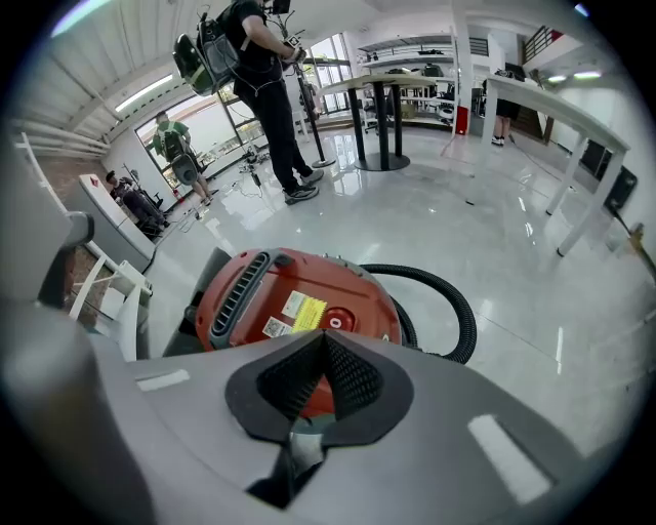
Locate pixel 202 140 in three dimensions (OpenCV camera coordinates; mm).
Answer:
(-3602, -3483, 3090)

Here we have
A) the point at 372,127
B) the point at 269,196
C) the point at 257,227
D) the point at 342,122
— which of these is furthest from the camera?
the point at 342,122

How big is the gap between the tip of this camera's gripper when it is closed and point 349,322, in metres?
0.060

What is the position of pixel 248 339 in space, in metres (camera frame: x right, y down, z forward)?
(-0.088, 0.090, 0.154)

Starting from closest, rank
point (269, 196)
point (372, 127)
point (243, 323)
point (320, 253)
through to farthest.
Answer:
1. point (243, 323)
2. point (320, 253)
3. point (269, 196)
4. point (372, 127)

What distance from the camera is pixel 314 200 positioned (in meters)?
1.129

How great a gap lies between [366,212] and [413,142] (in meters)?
1.742

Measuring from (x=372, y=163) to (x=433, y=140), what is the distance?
4.219ft

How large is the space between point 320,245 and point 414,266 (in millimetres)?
471

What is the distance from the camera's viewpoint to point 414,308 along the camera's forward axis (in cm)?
51.1

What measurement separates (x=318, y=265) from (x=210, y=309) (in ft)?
0.535

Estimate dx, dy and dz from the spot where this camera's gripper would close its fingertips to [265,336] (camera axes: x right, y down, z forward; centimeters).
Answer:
(-6.0, 3.2, 4.9)

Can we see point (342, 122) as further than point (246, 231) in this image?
Yes

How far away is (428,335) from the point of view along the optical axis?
441mm

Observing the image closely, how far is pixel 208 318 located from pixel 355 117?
1738 mm

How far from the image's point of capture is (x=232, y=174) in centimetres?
278.9

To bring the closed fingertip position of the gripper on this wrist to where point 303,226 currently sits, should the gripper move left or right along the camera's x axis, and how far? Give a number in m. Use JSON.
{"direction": "left", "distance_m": 0.135}

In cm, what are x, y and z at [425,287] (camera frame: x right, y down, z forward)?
(39.1, 10.6, 54.3)

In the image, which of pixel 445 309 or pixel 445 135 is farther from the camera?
pixel 445 135

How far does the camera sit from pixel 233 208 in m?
1.504

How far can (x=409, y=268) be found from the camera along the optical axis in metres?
0.461

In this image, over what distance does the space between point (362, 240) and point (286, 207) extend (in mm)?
714

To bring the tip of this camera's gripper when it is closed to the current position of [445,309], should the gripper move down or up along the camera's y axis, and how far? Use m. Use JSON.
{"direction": "down", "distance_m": 0.125}

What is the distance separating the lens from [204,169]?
3041mm

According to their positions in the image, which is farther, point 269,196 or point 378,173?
point 269,196

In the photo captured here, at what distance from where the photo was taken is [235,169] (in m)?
3.115

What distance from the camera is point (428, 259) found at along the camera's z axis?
23.79 inches
